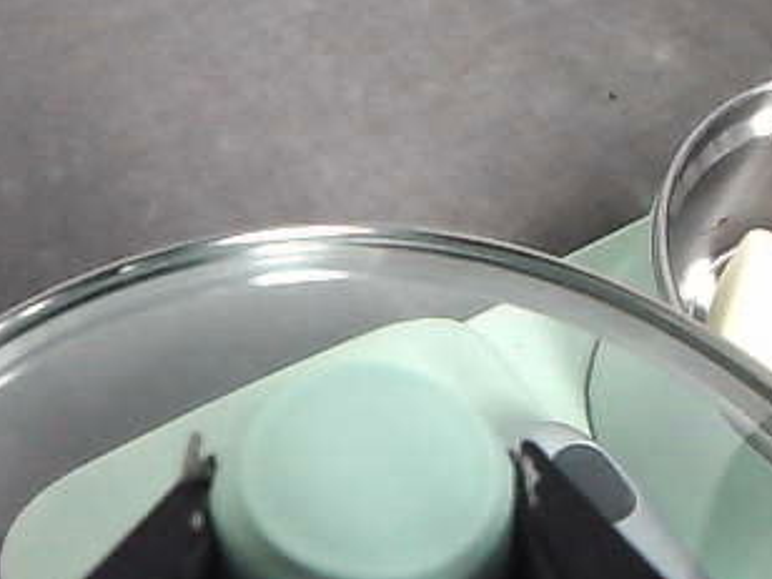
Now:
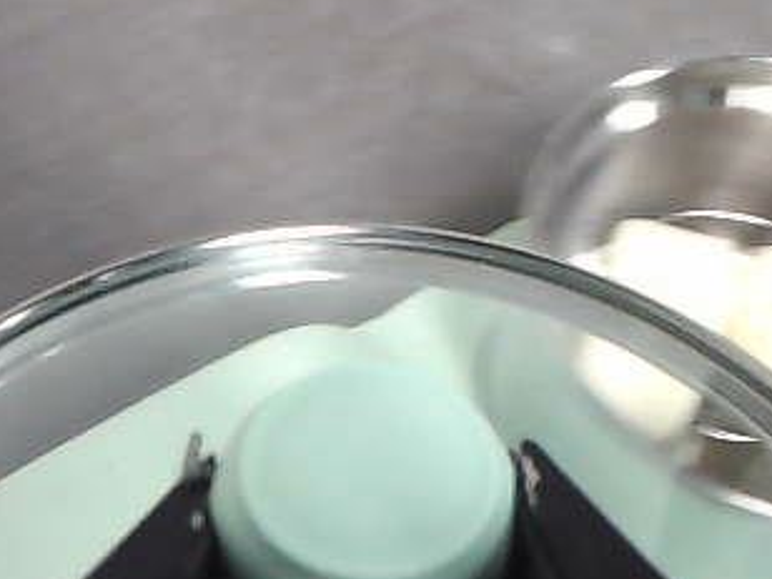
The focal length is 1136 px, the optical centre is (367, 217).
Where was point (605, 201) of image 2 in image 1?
[732, 213]
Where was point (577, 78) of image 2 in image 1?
[682, 88]
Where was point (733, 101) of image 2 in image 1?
out of view
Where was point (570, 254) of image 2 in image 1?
[700, 265]
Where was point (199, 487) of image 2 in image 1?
on the gripper
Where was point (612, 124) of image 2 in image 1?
[747, 136]
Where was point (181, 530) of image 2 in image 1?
on the gripper
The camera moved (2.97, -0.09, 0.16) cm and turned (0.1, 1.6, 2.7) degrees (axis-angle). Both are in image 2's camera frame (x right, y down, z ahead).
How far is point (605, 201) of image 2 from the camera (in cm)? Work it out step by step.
Match in image 1: (732, 213)
Lens distortion: small
Corrected for the turn = (732, 213) rotated by (-0.1, -1.6, -2.7) degrees = (697, 199)
Shift in x = 697 - 605 = 92 px
Pixels from centre = 697 - 367 = 330 px
Depth = (focal length · move right - pixels from centre · move ahead) / shift = (1136 · 2.97 - 330 · 0.16) / 92 = (3373.92 - 52.8) / 92 = 3321.12 / 92 = 36.1 cm
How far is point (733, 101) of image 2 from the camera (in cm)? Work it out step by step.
Match in image 1: out of view, so can't triangulate
Depth ≈ 36.4 cm
